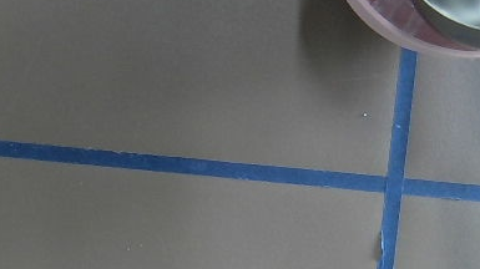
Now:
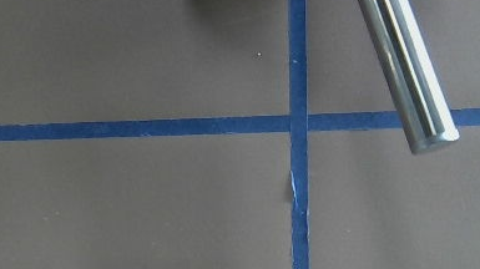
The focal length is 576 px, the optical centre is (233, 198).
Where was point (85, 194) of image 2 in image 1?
[173, 230]
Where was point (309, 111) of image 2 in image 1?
[406, 175]
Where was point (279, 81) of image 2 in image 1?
[381, 143]
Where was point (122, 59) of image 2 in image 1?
[228, 100]
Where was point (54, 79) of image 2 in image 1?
[155, 110]
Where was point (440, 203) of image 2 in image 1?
out of view
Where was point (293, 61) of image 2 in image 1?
[396, 126]
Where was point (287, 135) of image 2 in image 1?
[382, 195]
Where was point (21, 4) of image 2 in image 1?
[130, 30]
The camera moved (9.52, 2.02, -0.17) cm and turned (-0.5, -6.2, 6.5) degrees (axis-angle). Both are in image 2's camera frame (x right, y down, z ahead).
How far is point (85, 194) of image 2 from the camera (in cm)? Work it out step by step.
Match in image 1: (173, 230)
Lens distortion: small
Without the rotation = (173, 230) rotated by (0.5, 6.2, -6.5) degrees = (239, 228)
Disparity in x = 239 - 85 = 154 px
Pixels from centre = 239 - 233 = 6 px
Depth = (focal length * move right - pixels from centre * move ahead) / disparity = (576 * 9.52 - 6 * (-0.17)) / 154 = (5483.52 - (-1.02)) / 154 = 5484.54 / 154 = 35.6 cm
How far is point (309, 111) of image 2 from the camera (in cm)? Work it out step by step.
Match in image 1: (406, 175)
Lens distortion: small
Without the rotation = (406, 175) rotated by (0.5, 6.2, -6.5) degrees = (472, 145)
Disparity in x = 472 - 309 = 163 px
Pixels from centre = 472 - 233 = 239 px
Depth = (focal length * move right - pixels from centre * move ahead) / disparity = (576 * 9.52 - 239 * (-0.17)) / 163 = (5483.52 - (-40.63)) / 163 = 5524.15 / 163 = 33.9 cm
